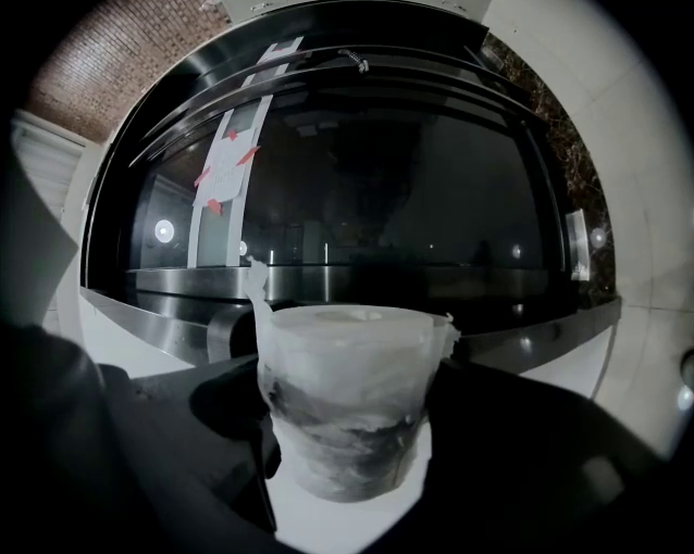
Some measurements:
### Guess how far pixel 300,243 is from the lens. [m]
about 0.411 m

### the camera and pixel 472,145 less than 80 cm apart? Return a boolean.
true

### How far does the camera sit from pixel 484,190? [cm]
about 37.2 cm

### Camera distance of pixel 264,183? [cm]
about 42.1 cm

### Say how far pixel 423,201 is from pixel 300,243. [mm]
about 342 mm

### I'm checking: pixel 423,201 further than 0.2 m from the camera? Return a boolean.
true

